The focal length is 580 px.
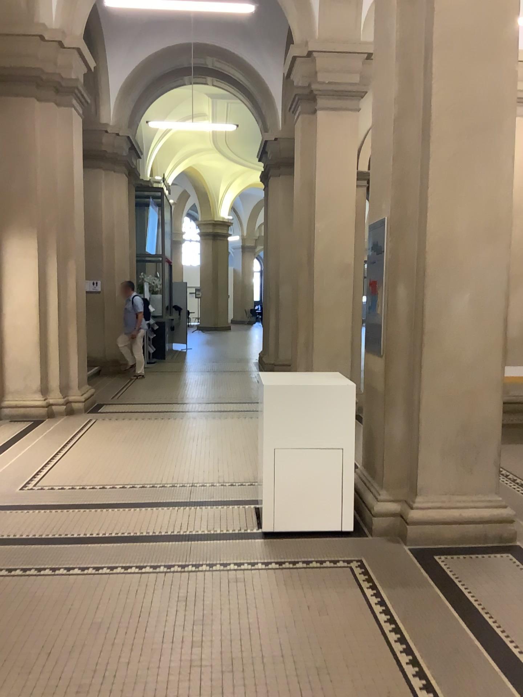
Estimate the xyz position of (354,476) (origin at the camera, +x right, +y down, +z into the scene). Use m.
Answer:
(0.66, 0.96, 4.10)

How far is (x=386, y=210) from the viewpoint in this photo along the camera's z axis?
3.75 m

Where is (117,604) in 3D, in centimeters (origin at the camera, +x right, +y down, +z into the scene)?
(-72, 132, 291)

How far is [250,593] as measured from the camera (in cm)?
302

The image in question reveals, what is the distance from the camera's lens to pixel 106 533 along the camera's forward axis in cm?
376

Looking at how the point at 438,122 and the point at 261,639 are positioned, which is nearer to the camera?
the point at 261,639

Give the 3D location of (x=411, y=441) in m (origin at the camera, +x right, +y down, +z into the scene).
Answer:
(0.98, 0.65, 3.76)

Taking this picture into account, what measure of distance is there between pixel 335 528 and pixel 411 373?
111 centimetres

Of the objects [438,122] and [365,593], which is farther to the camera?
[438,122]

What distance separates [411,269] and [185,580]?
2.28m

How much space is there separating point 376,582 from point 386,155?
2593 millimetres

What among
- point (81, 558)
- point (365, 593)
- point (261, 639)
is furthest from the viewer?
point (81, 558)

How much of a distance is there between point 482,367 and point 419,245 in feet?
2.86

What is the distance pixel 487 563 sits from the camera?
3391mm

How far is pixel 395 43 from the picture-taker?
367cm

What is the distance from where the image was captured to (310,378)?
374 cm

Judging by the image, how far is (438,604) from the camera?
9.61 ft

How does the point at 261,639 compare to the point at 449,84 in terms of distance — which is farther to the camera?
the point at 449,84

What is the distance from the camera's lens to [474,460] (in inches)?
148

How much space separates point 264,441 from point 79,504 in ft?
5.08

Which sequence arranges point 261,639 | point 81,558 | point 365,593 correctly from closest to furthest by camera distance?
point 261,639
point 365,593
point 81,558

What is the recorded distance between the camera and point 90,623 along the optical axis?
273 cm

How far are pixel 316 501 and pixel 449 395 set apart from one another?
3.59 feet
